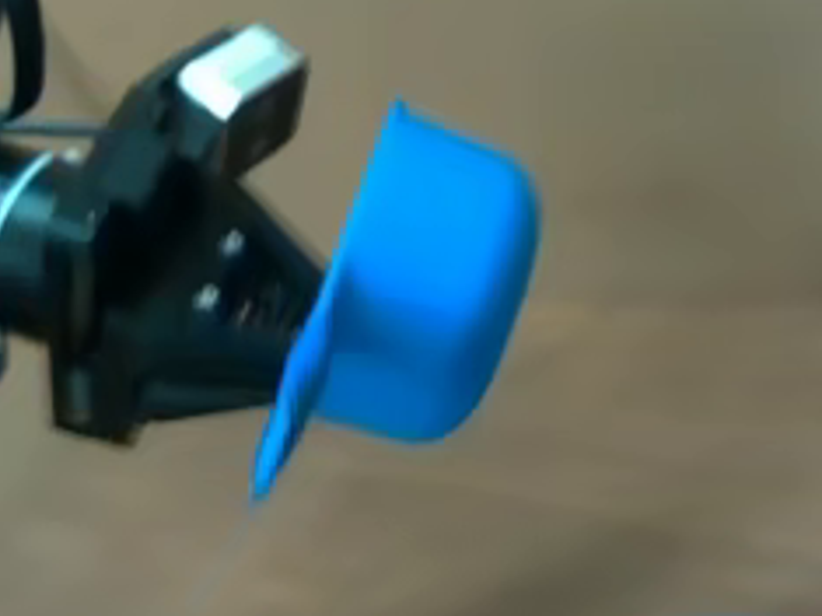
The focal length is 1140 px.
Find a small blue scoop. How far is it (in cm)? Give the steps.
Location: (400, 344)
Endpoints: (321, 298), (496, 369)
Size in the image = sqrt((496 - 321)^2 + (369 - 298)^2) = 189 px
Actual size: about 4.9 cm
Depth = focal length * actual size / size in the image = 1140 * 4.9 / 189 = 29.6 cm
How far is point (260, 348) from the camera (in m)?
0.328
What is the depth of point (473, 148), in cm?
30.4
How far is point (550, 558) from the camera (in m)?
0.573
